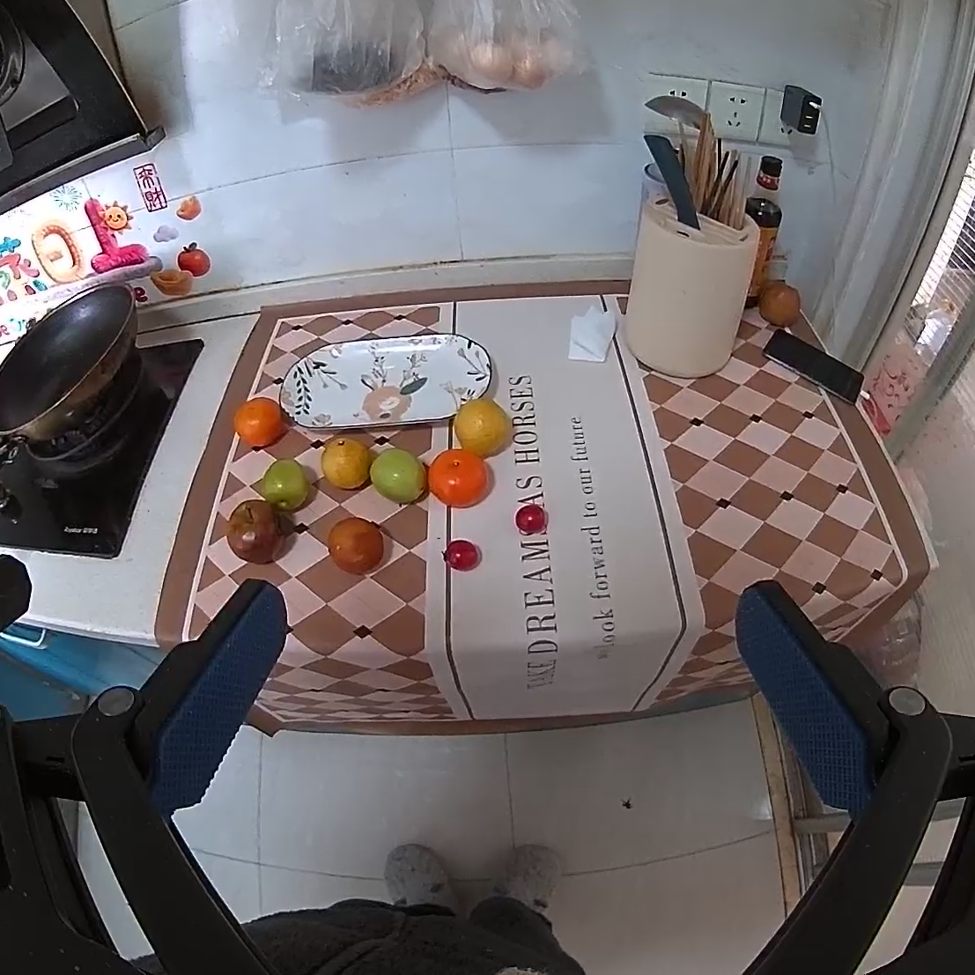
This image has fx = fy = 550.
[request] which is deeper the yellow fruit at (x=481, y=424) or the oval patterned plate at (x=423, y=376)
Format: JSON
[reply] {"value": "oval patterned plate"}
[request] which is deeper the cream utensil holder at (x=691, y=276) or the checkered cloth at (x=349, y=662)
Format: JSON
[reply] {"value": "cream utensil holder"}
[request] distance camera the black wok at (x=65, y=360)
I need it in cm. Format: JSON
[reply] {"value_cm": 66}
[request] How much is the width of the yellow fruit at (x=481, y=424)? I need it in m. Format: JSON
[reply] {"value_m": 0.07}
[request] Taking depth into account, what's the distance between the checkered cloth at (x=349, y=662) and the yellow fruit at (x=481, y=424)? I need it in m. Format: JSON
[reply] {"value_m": 0.29}
